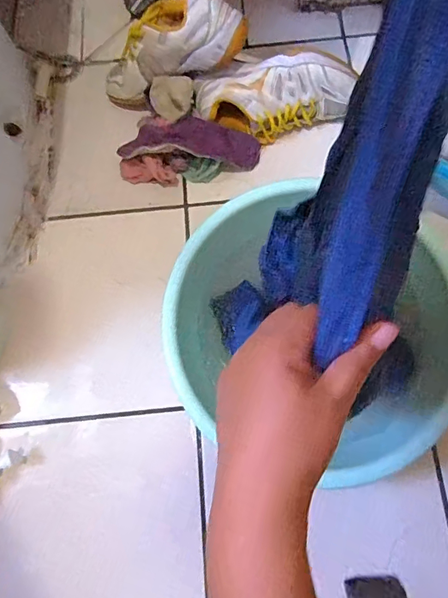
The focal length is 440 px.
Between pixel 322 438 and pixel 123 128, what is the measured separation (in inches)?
26.46

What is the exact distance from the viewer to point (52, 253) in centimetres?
70.8

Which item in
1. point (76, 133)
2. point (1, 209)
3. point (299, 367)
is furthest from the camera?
point (76, 133)

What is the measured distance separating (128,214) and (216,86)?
0.244 m

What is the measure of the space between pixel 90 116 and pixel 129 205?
0.204 metres

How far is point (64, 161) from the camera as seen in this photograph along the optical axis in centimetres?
75.3

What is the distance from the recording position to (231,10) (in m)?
0.580

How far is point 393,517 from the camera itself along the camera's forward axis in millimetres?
616

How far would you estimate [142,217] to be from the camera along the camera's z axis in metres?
0.700

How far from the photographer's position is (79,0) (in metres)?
0.827

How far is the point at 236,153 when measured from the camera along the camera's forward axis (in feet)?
2.245

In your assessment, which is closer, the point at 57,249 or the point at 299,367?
the point at 299,367

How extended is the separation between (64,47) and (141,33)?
28.8cm

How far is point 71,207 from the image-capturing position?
71.8 centimetres

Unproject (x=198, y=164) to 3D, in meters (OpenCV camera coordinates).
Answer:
(-0.041, -0.220, 0.698)

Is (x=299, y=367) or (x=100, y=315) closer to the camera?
(x=299, y=367)

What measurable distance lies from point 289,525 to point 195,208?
21.09 inches

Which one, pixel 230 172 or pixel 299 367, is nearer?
pixel 299 367

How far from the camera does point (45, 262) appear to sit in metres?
0.709

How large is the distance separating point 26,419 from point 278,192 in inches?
18.64

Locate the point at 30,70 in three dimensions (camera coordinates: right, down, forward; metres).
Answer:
(-0.348, -0.412, 0.768)

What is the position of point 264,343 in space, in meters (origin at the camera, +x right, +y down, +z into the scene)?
(0.025, 0.026, 0.268)

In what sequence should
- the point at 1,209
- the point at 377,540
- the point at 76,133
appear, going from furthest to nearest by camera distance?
the point at 76,133
the point at 1,209
the point at 377,540
